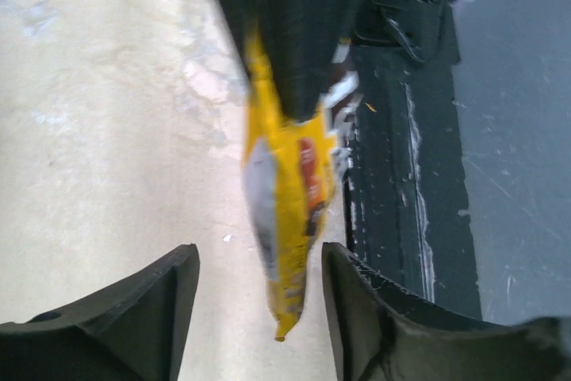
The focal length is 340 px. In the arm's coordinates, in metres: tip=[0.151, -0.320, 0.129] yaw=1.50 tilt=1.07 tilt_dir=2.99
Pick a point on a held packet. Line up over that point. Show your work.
Held packet: at (287, 191)
Where the gripper would land: (260, 251)
Error right in the image ≈ 0.000 m
Error up in the image ≈ 0.011 m
Image right, in the arm's axes = (cos(yaw), sin(yaw)) = (cos(1.50), sin(1.50)) = (0.071, 0.997)
Image up, in the arm's axes = (-sin(yaw), cos(yaw)) = (-0.997, 0.071)
Move = error right · image right + error up · image up = 0.000 · (0.071, 0.997) + 0.011 · (-0.997, 0.071) = (-0.011, 0.001) m
New position = tip + move = (0.151, -0.320) + (-0.011, 0.001) = (0.140, -0.319) m
Distance to move = √((-0.011)² + 0.001²) = 0.011 m
Already lined up (within 0.02 m)? 0.011 < 0.02, so yes
